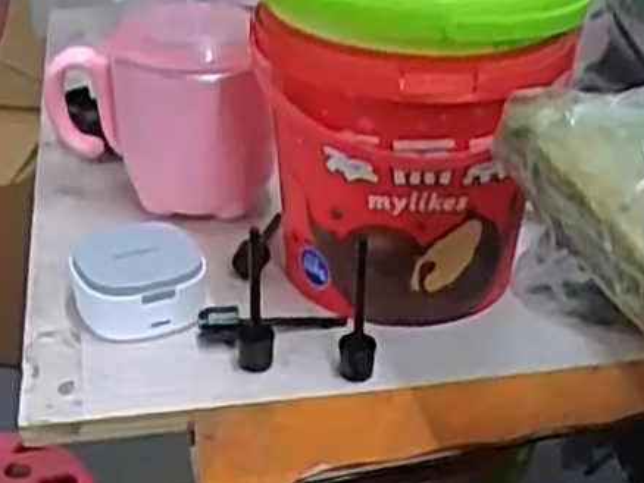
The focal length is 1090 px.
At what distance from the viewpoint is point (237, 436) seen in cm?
40.6

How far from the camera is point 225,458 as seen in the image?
0.40 metres

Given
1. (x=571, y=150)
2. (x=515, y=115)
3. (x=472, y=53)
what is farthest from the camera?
(x=472, y=53)

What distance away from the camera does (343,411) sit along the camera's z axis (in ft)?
1.37

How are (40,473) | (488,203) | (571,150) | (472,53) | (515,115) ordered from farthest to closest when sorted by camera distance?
(40,473) > (488,203) > (472,53) > (515,115) > (571,150)

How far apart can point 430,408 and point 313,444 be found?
0.05 m

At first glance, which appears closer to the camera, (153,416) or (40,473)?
(153,416)

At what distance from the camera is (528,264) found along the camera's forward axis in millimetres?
497

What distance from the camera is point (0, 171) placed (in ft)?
4.76

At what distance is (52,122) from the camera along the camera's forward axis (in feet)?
1.89

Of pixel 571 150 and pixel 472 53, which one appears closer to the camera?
pixel 571 150

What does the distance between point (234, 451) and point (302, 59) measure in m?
0.15

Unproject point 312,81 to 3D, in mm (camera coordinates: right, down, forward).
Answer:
(-3, -61, 421)

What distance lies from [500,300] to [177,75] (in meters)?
0.18

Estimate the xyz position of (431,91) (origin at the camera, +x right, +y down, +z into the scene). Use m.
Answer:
(0.041, -0.056, 0.407)

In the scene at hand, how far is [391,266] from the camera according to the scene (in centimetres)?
44.9

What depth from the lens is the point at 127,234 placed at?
1.590 feet

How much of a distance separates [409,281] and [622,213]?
18.1 cm

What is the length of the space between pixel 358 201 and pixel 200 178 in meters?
0.14

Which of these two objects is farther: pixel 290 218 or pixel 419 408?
pixel 290 218

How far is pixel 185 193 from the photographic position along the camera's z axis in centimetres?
57.5

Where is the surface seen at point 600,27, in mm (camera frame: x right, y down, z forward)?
(133, -103, 517)

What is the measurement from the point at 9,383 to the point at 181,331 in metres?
1.24
